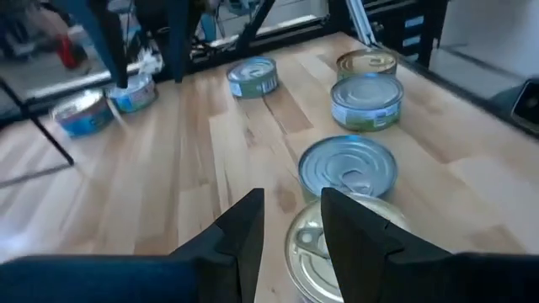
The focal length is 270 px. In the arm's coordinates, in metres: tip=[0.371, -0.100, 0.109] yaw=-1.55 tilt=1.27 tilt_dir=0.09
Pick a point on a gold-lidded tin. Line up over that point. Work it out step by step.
Gold-lidded tin: at (305, 259)
Where the gripper would land: (316, 294)
Error right in the picture ≈ -0.004 m
Error up in the picture ≈ 0.024 m
Picture right, in the arm's axes = (cos(yaw), sin(yaw)) = (cos(-1.55), sin(-1.55)) = (0.021, -1.000)
Picture up, in the arm's axes = (-sin(yaw), cos(yaw)) = (1.000, 0.021)
Move = error right · picture right + error up · picture up = -0.004 · (0.021, -1.000) + 0.024 · (1.000, 0.021) = (0.024, 0.005) m
Target = tip + move = (0.371, -0.100) + (0.024, 0.005) = (0.395, -0.095) m
Length of the move = √(0.024² + 0.005²) = 0.025 m
Lined up before moving (within 0.02 m)? 0.025 ≥ 0.02, so no
